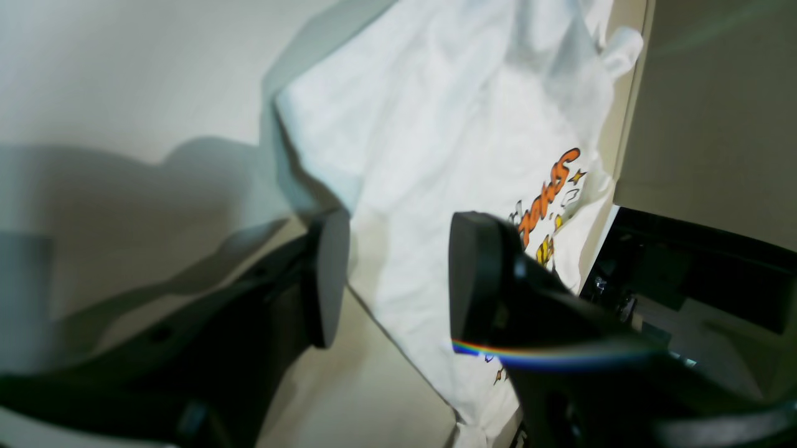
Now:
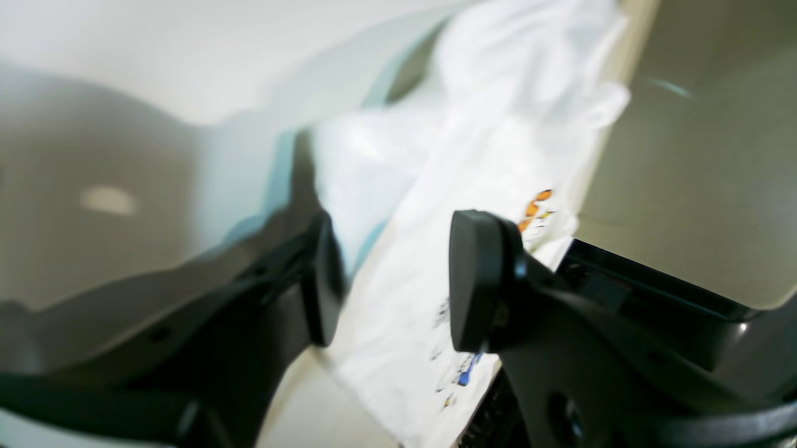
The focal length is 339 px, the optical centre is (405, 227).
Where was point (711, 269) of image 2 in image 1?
[778, 220]
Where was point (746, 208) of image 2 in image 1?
out of view
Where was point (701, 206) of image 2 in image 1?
[758, 153]
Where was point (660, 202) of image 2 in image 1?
[711, 155]
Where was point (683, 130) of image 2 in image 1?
[727, 73]
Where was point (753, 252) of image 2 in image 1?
out of view
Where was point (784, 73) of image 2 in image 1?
out of view
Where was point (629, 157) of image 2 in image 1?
[670, 110]
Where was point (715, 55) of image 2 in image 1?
out of view
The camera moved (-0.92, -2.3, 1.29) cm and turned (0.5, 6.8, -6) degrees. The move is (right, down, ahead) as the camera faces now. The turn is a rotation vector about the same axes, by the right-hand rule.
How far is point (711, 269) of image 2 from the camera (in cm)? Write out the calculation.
In image 1: (778, 220)
Lens distortion: too large to triangulate
Estimated depth ≈ 68.8 cm
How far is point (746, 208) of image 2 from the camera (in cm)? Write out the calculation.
In image 1: out of view, so can't triangulate
Estimated depth ≈ 59.3 cm
